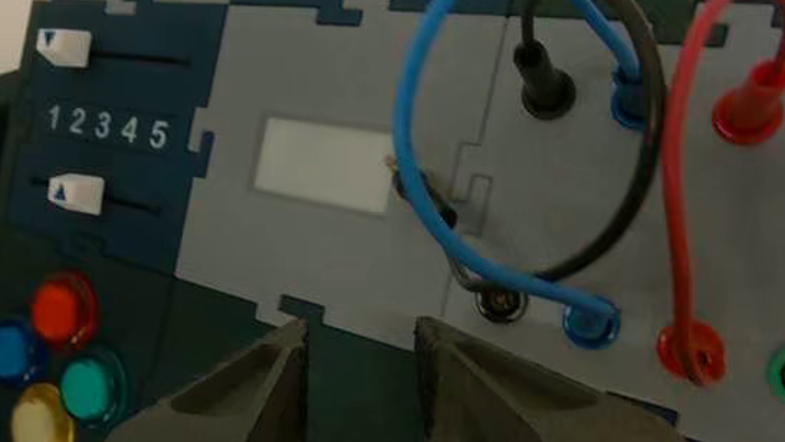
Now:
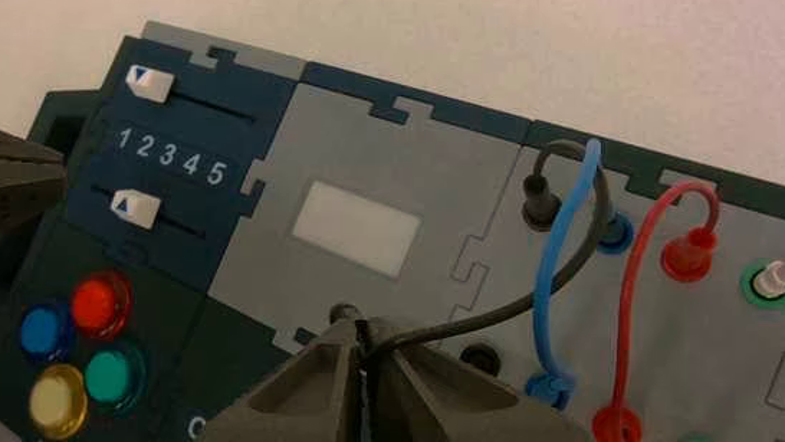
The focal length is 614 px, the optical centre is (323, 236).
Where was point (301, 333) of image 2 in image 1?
[286, 301]
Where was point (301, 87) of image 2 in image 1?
[232, 10]
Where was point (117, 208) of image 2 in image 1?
[55, 197]
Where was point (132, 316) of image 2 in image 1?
[100, 316]
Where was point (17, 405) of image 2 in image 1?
[2, 436]
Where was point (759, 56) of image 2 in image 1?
out of view
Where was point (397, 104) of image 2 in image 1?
[346, 3]
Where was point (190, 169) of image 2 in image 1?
[129, 136]
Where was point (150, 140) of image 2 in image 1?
[81, 113]
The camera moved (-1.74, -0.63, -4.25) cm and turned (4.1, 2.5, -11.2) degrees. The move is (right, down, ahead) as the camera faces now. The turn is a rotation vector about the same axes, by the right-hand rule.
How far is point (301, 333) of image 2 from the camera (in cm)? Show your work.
Match in image 1: (286, 301)
Lens distortion: small
With the camera's turn undone = (286, 301) rotated by (-4.1, -2.5, 11.2) degrees = (242, 335)
Disparity in x = 242 - 301 = -59 px
Pixels from centre = 242 - 323 = -81 px
Depth = (focal length * move right - pixels from centre * move ahead) / disparity = (614 * (-1.74) - (-81) * (-4.25)) / (-59) = (-1068.36 - 344.25) / (-59) = -1412.61 / (-59) = 23.9 cm
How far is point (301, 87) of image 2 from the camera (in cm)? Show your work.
Match in image 1: (232, 10)
Lens distortion: small
With the camera's turn undone = (232, 10) rotated by (-4.1, -2.5, 11.2) degrees = (248, 42)
Disparity in x = 248 - 301 = -53 px
Pixels from centre = 248 - 323 = -75 px
Depth = (focal length * move right - pixels from centre * move ahead) / disparity = (614 * (-1.74) - (-75) * (-4.25)) / (-53) = (-1068.36 - 318.75) / (-53) = -1387.11 / (-53) = 26.2 cm
